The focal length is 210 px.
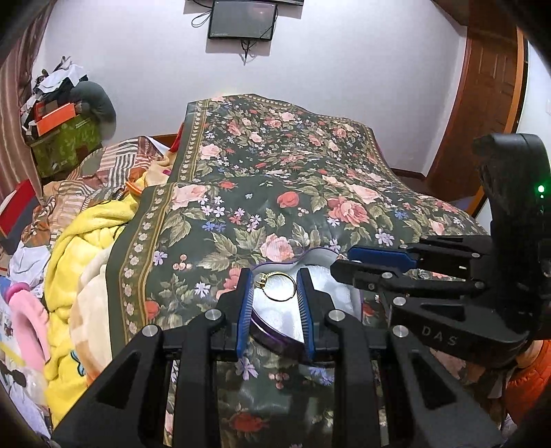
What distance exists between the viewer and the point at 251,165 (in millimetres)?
501

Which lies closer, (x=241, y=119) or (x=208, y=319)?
(x=208, y=319)

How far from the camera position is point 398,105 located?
141.5 centimetres

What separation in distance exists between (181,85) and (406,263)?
152.0 cm

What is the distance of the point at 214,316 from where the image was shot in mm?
77

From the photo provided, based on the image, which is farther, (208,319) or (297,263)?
(297,263)

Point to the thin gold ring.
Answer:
[279, 287]

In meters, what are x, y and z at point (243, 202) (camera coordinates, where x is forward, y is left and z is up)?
(0.265, 0.042, 0.025)

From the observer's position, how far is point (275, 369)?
0.428 ft

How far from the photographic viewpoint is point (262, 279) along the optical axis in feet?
0.51

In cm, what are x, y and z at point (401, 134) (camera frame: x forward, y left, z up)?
(162.7, -118.8, 82.6)

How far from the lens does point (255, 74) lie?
1.15 meters

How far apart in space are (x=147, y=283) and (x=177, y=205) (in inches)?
4.36

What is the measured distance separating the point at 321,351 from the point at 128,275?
7.52 inches

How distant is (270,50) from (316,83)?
0.41 metres

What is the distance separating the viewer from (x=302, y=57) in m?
1.11

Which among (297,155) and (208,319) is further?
(297,155)

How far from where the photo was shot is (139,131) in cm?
120.6
